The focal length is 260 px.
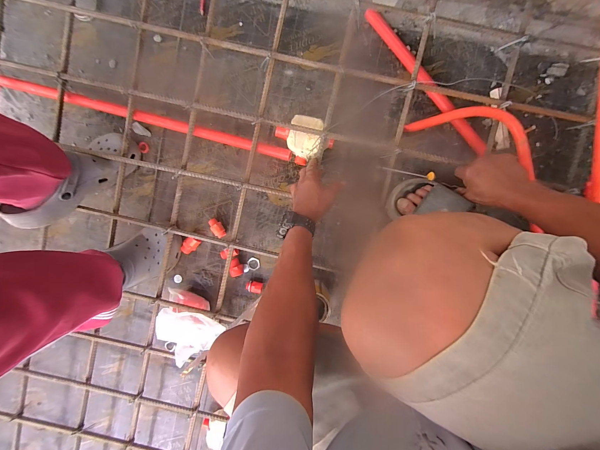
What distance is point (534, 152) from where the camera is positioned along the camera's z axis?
0.625 metres

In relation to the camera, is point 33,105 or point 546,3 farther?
point 33,105

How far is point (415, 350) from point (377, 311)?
3.2cm

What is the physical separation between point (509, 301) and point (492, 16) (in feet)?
2.442

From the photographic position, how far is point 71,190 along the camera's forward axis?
0.567 m

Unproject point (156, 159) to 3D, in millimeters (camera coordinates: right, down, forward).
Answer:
(-373, -169, 671)

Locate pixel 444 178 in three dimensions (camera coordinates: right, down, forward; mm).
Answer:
(350, -113, 630)

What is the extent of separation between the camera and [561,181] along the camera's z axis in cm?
61.4

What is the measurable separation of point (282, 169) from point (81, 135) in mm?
551

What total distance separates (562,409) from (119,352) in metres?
0.932

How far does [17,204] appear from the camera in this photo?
54.2 cm

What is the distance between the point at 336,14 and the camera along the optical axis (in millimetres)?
618

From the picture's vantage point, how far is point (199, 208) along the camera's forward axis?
2.226 ft

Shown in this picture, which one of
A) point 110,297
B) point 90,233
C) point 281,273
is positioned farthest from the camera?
point 90,233

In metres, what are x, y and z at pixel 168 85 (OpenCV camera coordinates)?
(-0.335, -0.352, 0.658)

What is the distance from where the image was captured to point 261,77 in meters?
0.628

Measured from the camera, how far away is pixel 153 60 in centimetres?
65.5

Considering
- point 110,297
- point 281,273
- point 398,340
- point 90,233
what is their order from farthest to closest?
point 90,233 → point 110,297 → point 281,273 → point 398,340

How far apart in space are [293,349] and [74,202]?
615mm

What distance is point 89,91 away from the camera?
69.1 cm

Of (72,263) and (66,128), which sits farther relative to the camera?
(66,128)

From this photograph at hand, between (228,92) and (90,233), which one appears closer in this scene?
(228,92)

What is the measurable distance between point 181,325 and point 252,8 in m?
0.781
